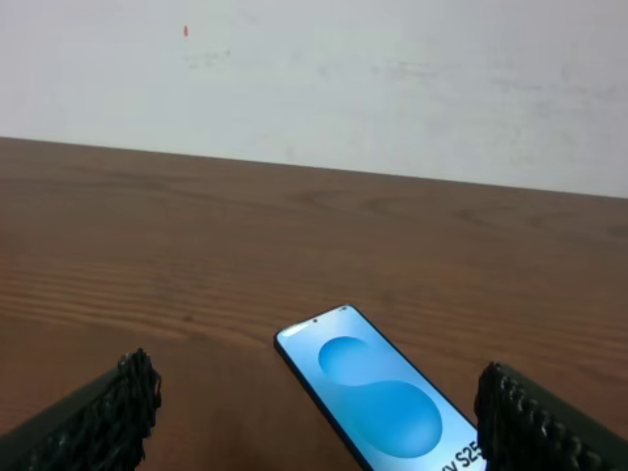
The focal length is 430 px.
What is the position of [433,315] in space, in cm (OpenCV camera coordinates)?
(10.3, 6.9, 36.4)

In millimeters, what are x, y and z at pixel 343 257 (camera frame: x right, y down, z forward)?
(30, 22, 429)

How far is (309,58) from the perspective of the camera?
0.540 meters

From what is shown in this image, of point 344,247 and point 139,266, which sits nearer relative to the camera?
point 139,266

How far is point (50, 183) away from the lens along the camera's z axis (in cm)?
51.1

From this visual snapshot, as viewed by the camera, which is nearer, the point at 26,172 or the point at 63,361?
the point at 63,361

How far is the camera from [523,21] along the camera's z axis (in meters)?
0.504

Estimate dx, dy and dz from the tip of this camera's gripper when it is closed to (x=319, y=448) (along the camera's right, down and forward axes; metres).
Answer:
(0.004, 0.094, 0.159)

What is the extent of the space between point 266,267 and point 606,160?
50.6 centimetres

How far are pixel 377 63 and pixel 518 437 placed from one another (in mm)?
526

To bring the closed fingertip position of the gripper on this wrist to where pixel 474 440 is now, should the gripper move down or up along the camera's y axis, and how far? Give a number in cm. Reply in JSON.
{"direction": "down", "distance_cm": 9.1}

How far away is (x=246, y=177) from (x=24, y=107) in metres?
0.336

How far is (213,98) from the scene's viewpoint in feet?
1.882

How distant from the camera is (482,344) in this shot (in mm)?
339

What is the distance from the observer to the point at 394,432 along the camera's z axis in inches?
10.17

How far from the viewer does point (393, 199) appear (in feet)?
1.797

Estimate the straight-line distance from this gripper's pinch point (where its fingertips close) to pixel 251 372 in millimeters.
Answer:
217

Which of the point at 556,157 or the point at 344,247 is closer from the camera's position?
the point at 344,247

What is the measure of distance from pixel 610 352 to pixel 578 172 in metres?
0.341

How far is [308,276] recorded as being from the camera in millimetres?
397

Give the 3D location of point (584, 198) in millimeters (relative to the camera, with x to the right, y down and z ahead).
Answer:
(387, -53, 601)

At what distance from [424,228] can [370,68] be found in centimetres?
21.8

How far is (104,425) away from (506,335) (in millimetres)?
340

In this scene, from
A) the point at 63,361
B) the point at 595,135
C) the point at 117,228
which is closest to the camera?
the point at 63,361

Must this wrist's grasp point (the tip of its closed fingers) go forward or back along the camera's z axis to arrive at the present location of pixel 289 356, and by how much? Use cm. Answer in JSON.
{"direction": "forward", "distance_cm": 20.9}

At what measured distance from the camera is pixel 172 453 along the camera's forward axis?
24.4 cm

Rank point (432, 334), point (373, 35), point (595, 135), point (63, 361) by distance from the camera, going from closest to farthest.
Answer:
1. point (63, 361)
2. point (432, 334)
3. point (373, 35)
4. point (595, 135)
